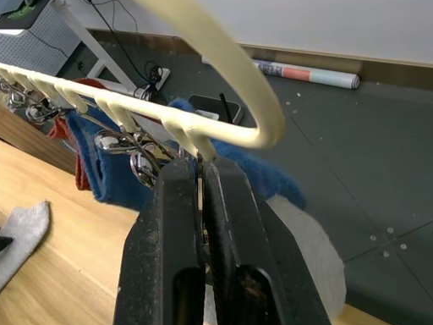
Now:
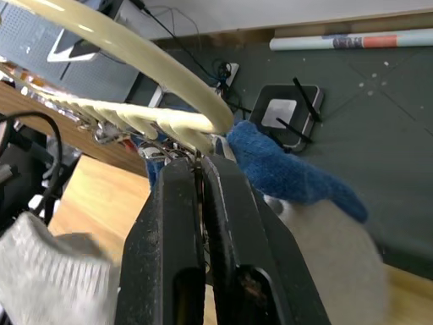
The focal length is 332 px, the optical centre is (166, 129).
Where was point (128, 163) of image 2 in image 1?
[48, 154]
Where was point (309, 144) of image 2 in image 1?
hidden
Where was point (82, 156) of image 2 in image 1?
out of view
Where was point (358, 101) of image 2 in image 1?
hidden
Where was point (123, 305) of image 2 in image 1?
on the gripper
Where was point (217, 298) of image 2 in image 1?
on the gripper
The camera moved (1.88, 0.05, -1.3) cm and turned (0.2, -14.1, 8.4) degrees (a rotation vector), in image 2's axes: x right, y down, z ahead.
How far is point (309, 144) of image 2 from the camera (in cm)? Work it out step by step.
Same point in image 1: hidden, so can't triangulate
Estimated depth ~ 104.9 cm
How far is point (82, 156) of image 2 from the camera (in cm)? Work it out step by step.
Same point in image 1: out of view, so can't triangulate
Estimated depth ~ 73.2 cm
